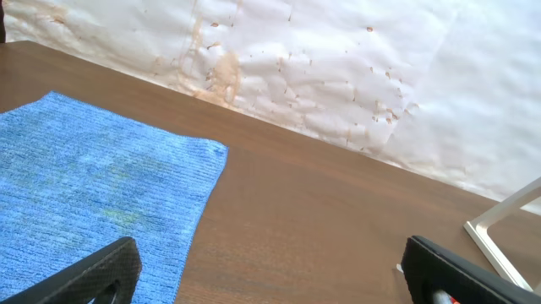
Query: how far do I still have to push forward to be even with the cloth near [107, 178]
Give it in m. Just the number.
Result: 0.192
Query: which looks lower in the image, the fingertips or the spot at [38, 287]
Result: the spot at [38, 287]
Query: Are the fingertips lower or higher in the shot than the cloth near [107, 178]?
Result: lower
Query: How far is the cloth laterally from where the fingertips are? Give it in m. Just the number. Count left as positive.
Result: 0.199
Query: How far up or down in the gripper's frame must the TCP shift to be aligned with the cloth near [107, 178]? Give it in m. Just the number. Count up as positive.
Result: -0.097
